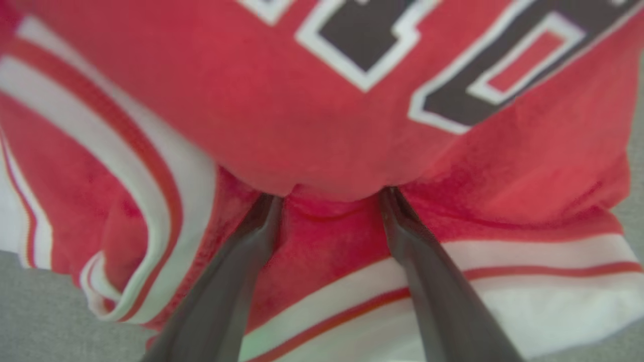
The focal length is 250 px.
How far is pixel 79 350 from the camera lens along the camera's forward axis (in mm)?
96

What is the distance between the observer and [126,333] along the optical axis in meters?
0.09

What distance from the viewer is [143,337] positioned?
94 mm

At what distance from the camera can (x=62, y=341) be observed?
96mm

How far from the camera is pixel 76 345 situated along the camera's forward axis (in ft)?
0.31
